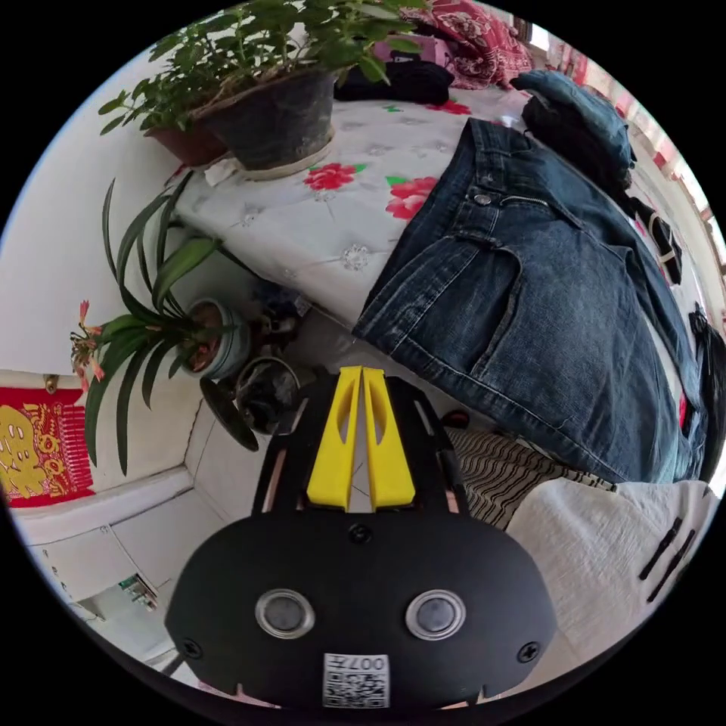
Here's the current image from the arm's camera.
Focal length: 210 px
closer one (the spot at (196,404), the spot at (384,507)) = The spot at (384,507)
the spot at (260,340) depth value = 93.2 centimetres
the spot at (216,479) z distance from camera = 115.8 centimetres
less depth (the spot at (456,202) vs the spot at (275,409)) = The spot at (456,202)
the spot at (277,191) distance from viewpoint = 25.6 centimetres
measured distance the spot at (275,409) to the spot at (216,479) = 94.9 centimetres
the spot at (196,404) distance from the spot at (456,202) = 167.3 centimetres
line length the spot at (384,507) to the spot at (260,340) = 102.2 centimetres
